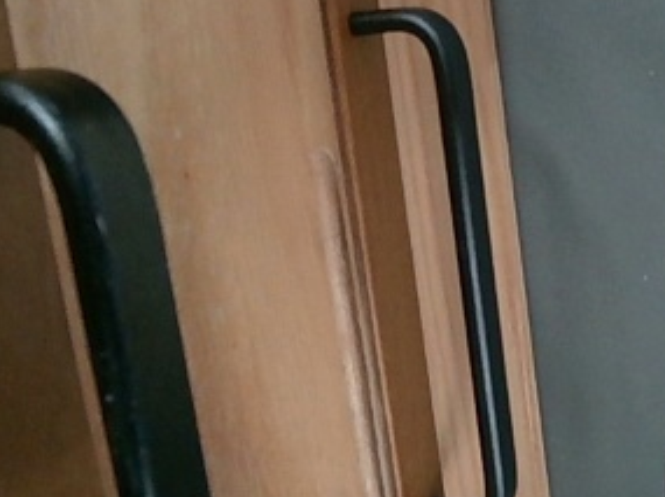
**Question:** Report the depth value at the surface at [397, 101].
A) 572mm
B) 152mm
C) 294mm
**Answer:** C

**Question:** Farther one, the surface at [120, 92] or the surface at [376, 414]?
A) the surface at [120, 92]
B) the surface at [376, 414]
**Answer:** B

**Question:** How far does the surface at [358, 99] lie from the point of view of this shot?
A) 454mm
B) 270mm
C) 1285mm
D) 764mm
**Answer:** B

